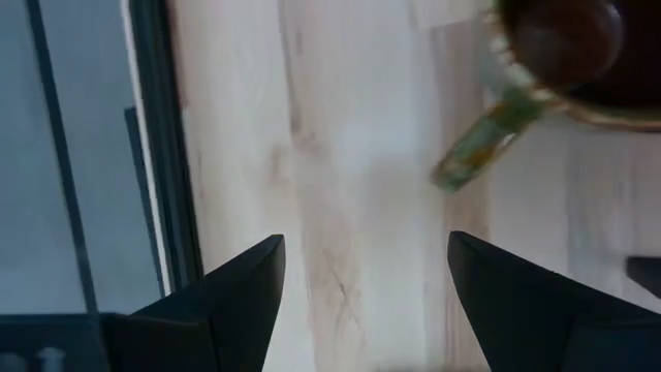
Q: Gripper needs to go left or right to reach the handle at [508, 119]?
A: Right
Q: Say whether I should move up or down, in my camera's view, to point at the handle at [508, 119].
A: Up
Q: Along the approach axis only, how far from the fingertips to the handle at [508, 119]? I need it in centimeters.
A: Approx. 2.3 centimetres
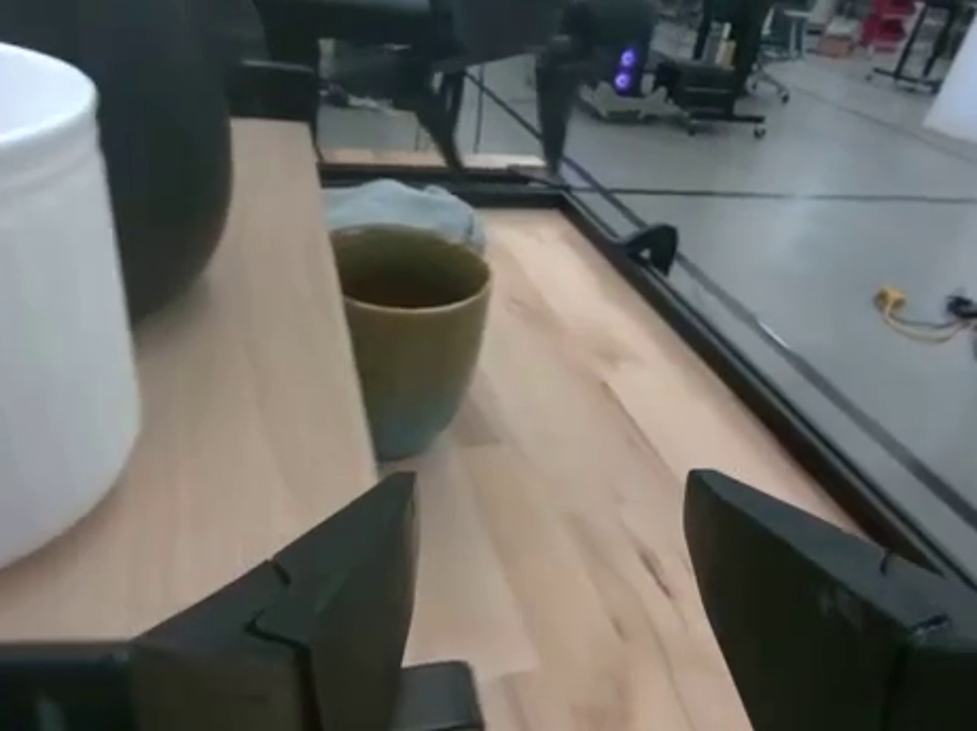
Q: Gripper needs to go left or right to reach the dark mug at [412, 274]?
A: Left
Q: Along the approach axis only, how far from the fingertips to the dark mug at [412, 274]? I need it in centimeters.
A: Approx. 30.9 centimetres
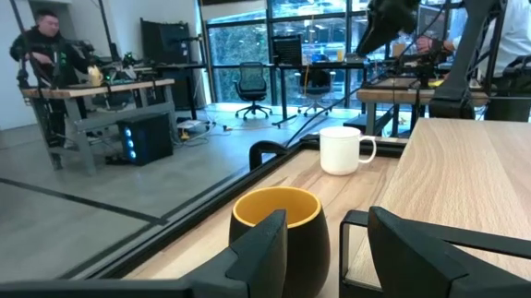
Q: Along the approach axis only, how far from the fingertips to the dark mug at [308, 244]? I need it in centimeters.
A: Approx. 13.9 centimetres
